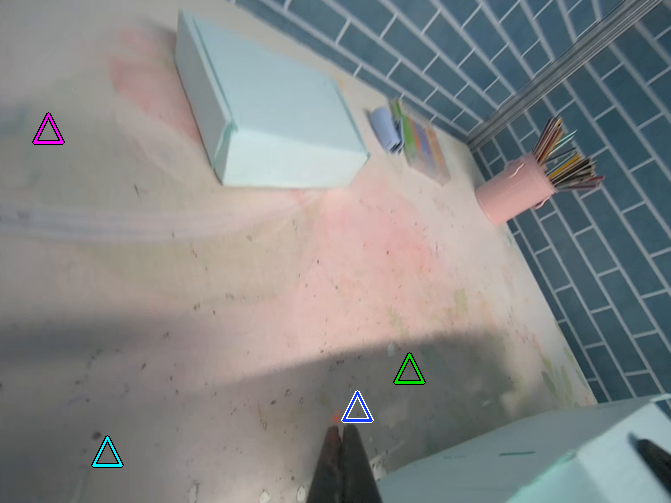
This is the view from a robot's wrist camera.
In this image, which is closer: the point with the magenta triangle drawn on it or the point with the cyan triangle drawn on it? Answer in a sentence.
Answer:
From the camera's viewpoint, the closer of the point with the magenta triangle drawn on it and the point with the cyan triangle drawn on it is the point with the cyan triangle drawn on it.
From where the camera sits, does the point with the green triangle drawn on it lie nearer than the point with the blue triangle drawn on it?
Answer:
No
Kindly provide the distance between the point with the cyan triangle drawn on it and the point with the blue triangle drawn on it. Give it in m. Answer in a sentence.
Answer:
The point with the blue triangle drawn on it lies at a distance from the point with the cyan triangle drawn on it of about 0.149 metres.
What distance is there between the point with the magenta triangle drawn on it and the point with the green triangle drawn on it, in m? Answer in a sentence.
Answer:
The distance from the point with the magenta triangle drawn on it to the point with the green triangle drawn on it is 0.305 metres.
